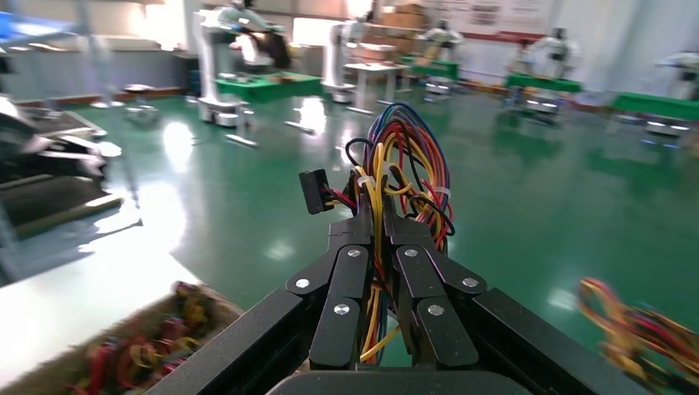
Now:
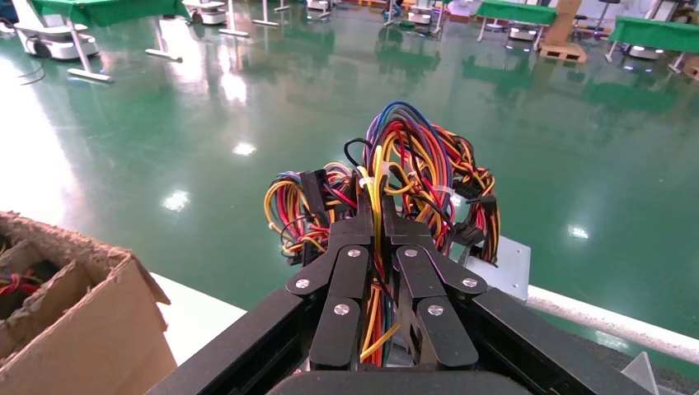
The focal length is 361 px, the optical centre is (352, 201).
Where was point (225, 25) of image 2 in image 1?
[353, 104]
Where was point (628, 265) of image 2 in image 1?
out of view
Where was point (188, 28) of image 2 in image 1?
[322, 105]
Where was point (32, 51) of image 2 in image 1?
[205, 118]
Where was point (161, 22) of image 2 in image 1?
[299, 98]
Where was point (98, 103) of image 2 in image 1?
[242, 163]
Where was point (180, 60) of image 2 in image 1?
[312, 132]
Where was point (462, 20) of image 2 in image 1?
[589, 110]
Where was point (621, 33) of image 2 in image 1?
out of view
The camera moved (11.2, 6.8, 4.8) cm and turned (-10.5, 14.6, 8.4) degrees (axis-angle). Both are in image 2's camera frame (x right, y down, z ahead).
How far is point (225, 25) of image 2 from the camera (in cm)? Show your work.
Match in image 1: (353, 104)
Lens distortion: small
Without the rotation = (353, 104) rotated by (10.5, -14.6, -8.4) degrees = (234, 31)
Shift in x = 234 - 225 = 9 px, too small to triangulate
Depth by eye ≈ 525.7 cm
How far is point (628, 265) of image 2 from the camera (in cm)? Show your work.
Match in image 1: out of view, so can't triangulate
Depth by eye ≈ 180.7 cm
